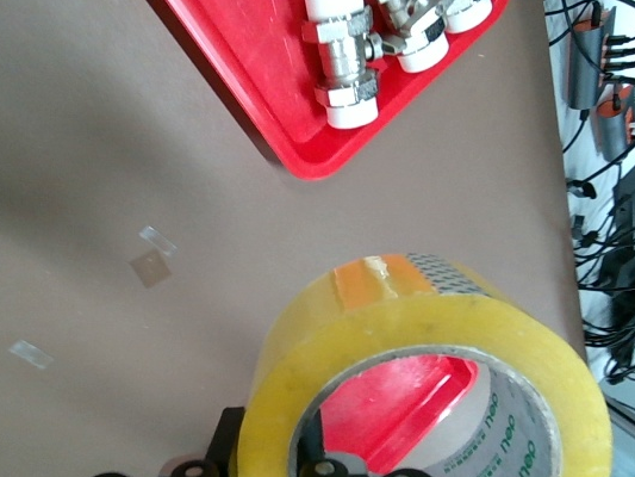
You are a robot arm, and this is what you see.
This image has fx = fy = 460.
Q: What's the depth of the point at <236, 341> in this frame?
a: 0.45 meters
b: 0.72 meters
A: a
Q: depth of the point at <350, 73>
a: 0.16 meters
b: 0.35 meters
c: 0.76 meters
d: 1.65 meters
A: b
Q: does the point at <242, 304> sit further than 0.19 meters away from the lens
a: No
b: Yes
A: b
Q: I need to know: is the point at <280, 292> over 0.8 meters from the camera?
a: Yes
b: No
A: b
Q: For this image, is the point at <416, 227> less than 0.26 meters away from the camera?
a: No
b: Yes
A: a
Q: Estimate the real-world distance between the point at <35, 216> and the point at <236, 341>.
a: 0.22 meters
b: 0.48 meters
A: a
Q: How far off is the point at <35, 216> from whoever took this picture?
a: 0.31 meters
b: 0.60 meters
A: a
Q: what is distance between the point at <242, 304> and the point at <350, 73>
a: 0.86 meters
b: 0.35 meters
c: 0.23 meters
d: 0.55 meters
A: c
